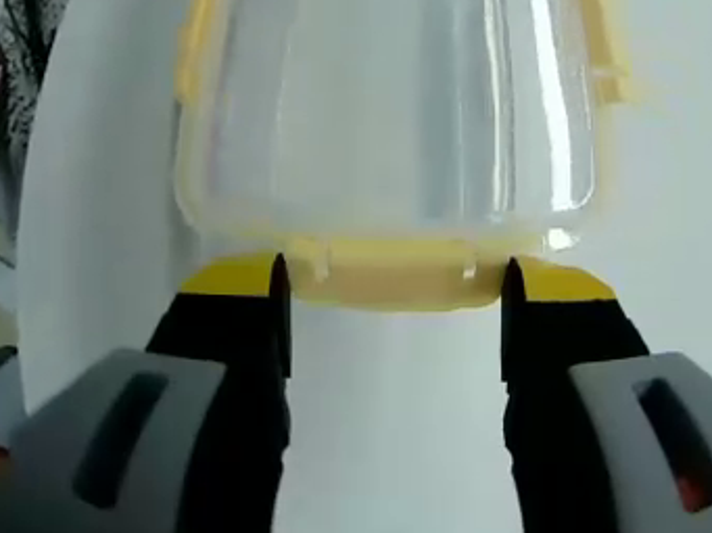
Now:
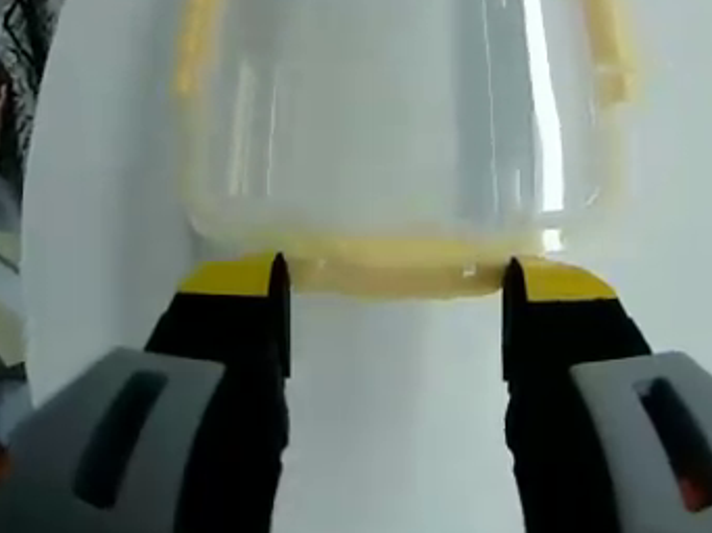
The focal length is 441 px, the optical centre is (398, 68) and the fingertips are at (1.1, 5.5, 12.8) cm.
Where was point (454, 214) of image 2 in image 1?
[452, 213]
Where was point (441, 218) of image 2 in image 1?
[439, 217]
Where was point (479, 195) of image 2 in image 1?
[476, 195]
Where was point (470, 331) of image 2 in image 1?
[466, 332]
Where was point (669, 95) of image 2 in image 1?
[654, 103]
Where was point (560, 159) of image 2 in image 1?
[555, 160]
